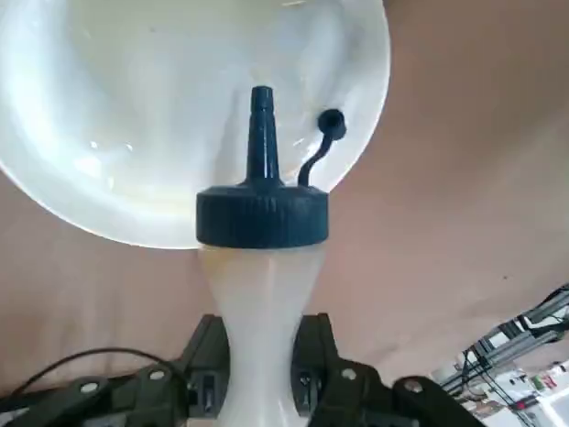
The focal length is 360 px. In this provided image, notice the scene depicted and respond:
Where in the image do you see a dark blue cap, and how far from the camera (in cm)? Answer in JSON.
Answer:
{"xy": [262, 214], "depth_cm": 10.8}

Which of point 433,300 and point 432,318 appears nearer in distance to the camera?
point 433,300

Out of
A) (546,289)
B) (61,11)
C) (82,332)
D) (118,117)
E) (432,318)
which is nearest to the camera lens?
(61,11)

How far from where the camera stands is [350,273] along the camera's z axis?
0.37 m

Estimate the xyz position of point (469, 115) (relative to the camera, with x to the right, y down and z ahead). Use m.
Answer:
(0.133, -0.070, 0.252)

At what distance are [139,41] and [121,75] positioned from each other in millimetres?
18

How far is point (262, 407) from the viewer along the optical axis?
112 mm

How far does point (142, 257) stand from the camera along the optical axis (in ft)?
0.83

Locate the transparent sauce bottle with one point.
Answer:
(262,296)

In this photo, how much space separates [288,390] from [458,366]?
1736 millimetres

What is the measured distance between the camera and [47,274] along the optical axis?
0.777 ft

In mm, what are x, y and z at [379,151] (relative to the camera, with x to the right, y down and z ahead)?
(67, -44, 250)

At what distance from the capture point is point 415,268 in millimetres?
415

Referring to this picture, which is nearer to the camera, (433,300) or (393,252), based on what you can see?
(393,252)

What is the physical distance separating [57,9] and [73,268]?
0.17m

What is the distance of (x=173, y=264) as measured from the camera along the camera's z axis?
27.0 cm

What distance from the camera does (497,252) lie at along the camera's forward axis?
0.46 metres

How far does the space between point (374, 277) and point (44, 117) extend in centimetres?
33.7

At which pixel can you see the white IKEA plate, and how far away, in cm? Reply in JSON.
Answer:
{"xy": [129, 104], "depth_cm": 16.8}

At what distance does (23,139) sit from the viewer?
6.09 inches
